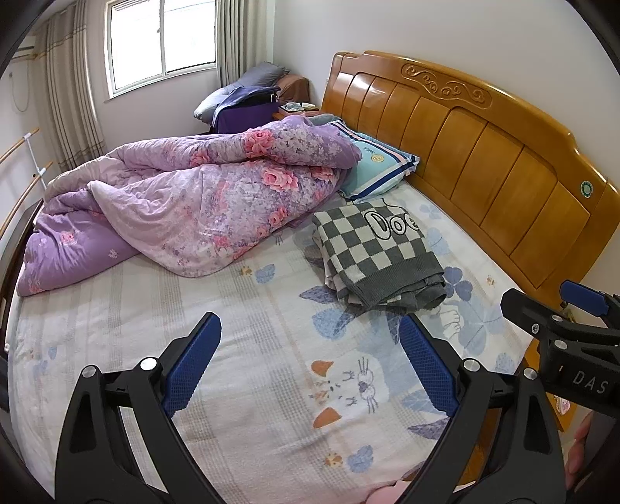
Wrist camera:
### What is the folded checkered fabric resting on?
The folded checkered fabric is resting on the bed.

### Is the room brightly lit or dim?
Brightly lit

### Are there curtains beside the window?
Yes, there are

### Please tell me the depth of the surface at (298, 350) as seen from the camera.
53.6 centimetres

